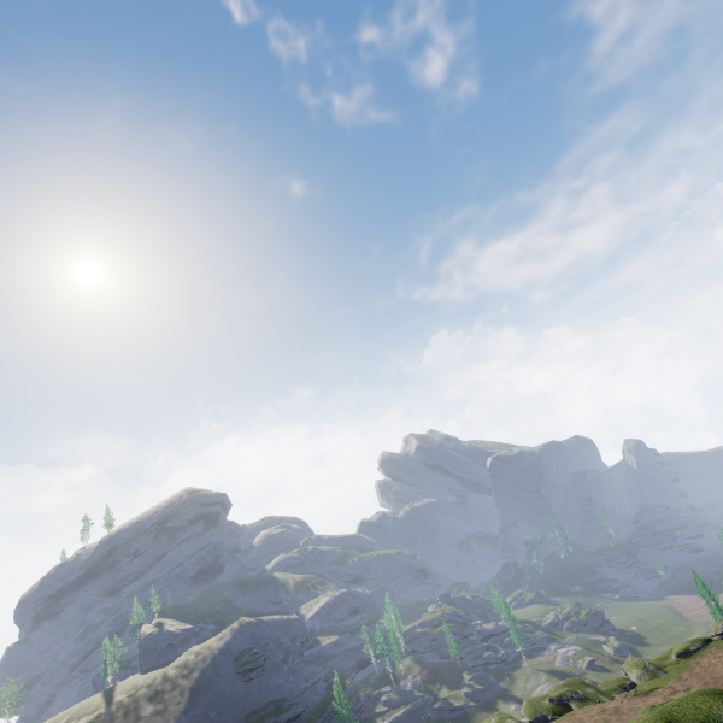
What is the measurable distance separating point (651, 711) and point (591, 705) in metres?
25.1

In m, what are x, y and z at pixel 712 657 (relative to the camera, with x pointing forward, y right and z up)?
(50.72, 45.60, -37.79)

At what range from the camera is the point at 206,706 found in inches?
3240

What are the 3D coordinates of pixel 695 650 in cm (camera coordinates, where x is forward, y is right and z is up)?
(5303, 4540, -3854)

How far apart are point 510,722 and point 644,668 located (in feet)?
107

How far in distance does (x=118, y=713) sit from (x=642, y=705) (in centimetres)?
9156

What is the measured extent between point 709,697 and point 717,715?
124 centimetres

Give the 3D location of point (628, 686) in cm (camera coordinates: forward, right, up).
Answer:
(5014, 3411, -4086)

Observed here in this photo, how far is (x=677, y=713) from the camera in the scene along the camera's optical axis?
26.8 m

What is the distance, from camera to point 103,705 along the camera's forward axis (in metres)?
80.7

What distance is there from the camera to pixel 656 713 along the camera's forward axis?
27.4 m

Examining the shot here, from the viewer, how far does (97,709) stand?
263 feet

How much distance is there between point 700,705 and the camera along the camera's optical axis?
26.5 meters

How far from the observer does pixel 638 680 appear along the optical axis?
51.1 metres

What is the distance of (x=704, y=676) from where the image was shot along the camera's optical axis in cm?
4767

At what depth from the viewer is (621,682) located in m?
50.8
